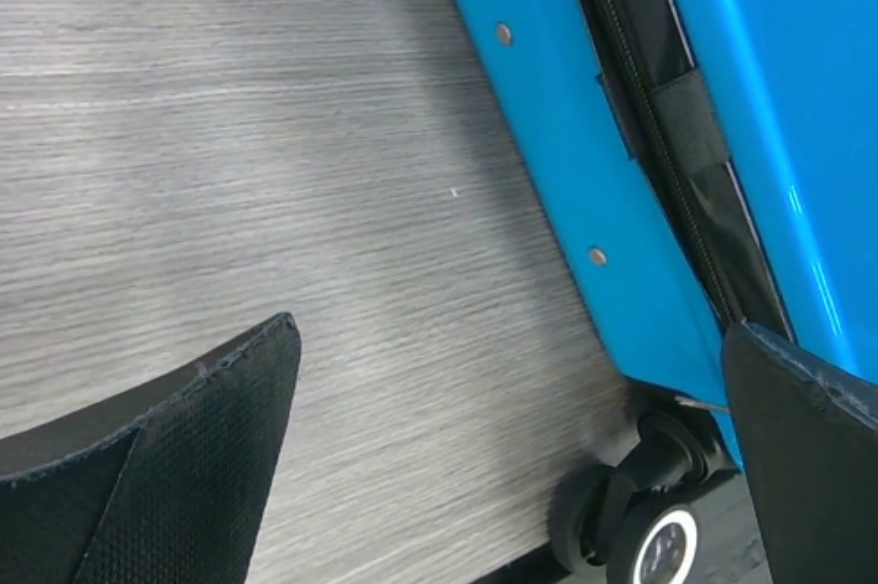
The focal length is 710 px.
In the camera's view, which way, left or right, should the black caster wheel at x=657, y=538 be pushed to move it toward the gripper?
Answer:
left
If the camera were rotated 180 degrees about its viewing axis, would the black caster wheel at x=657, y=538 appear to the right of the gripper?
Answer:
no
